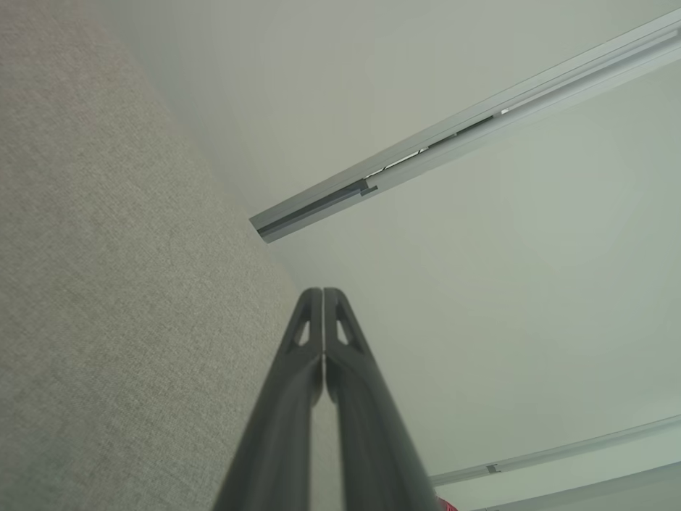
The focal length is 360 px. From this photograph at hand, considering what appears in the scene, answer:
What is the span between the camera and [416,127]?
0.635 meters

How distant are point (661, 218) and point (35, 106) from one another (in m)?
0.988

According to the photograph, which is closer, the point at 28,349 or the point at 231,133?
the point at 28,349

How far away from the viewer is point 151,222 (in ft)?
0.778

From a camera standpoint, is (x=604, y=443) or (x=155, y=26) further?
(x=604, y=443)

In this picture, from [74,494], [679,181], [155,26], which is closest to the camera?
[74,494]

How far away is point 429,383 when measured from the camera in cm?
95.6

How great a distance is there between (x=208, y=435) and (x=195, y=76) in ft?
1.891

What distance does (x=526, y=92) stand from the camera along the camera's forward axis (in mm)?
616

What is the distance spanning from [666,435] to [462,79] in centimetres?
126.7

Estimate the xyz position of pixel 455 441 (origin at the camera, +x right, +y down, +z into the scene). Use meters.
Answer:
(0.355, 0.575, 1.079)

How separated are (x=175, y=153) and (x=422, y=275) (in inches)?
23.31

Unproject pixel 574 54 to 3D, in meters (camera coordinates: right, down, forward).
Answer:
(0.376, -0.324, 0.585)

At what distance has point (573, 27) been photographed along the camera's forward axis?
22.26 inches

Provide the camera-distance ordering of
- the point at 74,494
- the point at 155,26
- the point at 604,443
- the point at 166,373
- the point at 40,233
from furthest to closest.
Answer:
the point at 604,443, the point at 155,26, the point at 166,373, the point at 40,233, the point at 74,494

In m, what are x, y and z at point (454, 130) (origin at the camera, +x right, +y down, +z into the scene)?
(0.201, -0.222, 0.645)

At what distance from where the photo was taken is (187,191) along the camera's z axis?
11.91 inches

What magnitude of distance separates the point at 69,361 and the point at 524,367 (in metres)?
1.015

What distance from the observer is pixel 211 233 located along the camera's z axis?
12.11 inches

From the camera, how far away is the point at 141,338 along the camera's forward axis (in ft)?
0.618

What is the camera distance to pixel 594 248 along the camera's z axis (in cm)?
76.3

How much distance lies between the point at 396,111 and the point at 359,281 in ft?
1.166

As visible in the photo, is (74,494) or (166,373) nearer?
(74,494)
